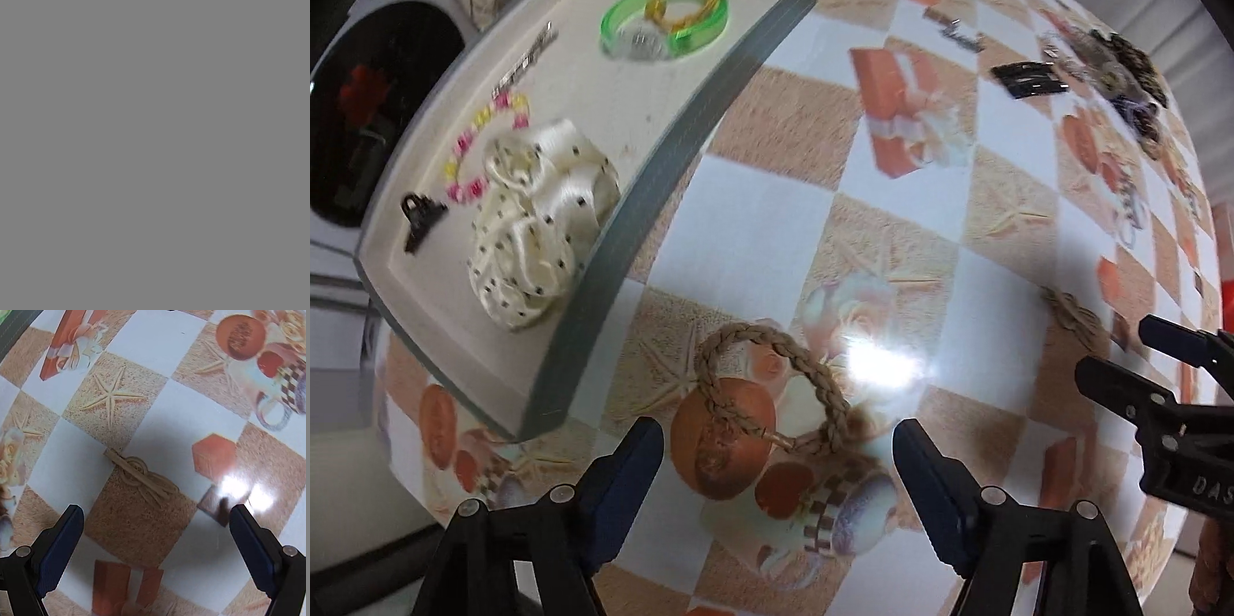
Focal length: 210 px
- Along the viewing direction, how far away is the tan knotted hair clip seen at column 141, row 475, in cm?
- I'd estimate 14.7 cm.
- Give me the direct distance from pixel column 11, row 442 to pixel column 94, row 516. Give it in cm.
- approx 10.9 cm
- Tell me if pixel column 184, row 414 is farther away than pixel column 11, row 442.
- no
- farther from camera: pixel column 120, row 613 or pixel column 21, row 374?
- pixel column 21, row 374
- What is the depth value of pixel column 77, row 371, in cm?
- Roughly 16.2 cm.
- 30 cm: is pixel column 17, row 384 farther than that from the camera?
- no
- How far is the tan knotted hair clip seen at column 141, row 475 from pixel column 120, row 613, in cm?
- It's about 11.9 cm.
